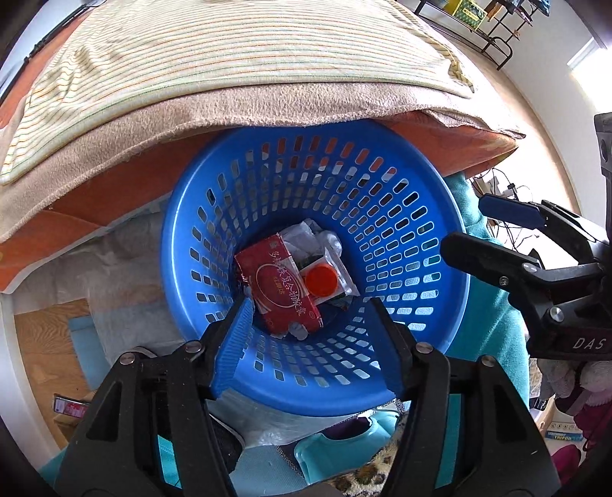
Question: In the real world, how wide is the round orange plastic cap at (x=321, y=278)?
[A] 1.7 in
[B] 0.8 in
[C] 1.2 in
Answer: [A]

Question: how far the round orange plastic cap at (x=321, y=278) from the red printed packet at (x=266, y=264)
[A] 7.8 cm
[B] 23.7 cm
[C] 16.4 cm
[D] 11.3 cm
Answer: [A]

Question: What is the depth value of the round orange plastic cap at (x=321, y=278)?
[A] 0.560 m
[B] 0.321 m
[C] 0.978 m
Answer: [B]

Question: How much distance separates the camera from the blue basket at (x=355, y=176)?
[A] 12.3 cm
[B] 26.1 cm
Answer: [B]

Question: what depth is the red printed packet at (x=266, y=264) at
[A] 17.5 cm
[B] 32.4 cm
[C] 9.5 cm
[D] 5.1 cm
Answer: [B]

